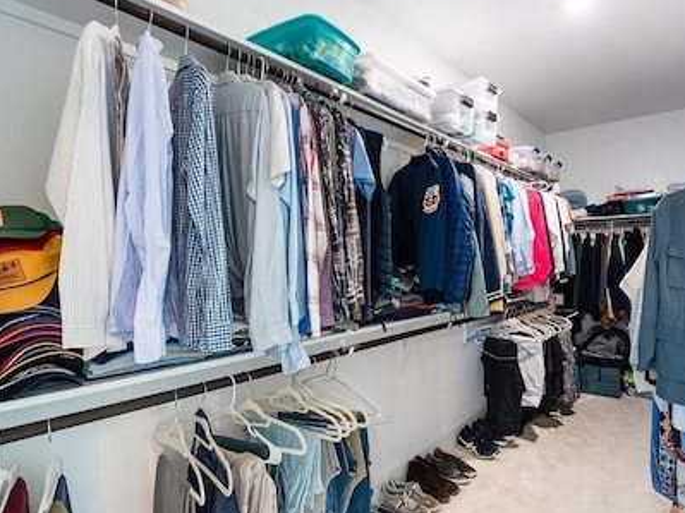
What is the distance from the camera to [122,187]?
1001 mm

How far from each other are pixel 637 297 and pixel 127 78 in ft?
6.46

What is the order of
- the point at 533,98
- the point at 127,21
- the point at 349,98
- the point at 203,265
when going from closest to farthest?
the point at 203,265, the point at 127,21, the point at 349,98, the point at 533,98

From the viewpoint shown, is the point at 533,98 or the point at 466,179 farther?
the point at 533,98

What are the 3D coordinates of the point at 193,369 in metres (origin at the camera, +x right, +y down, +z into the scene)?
(-0.42, 0.33, 1.23)

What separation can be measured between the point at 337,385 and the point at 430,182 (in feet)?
3.60

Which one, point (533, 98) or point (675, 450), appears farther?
point (533, 98)

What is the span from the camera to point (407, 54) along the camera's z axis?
2654mm

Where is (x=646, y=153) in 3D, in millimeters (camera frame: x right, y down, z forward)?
(3291, -1109, 4082)

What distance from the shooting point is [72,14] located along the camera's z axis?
1.25 metres

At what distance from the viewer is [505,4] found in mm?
2273

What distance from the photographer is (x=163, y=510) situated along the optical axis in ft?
4.12

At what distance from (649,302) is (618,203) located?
2941 millimetres

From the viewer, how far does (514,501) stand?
2153 millimetres

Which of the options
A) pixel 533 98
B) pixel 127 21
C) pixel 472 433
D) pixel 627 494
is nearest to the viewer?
pixel 127 21

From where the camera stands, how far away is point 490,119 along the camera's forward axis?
2536 mm

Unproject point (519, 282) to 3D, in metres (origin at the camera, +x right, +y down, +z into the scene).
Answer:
(1.30, 0.18, 2.83)

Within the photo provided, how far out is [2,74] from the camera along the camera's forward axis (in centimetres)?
118

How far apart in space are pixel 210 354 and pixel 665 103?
4687 millimetres

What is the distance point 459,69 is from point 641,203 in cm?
223

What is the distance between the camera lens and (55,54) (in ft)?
4.15

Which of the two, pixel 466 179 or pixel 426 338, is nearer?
pixel 466 179

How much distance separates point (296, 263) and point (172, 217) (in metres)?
0.36
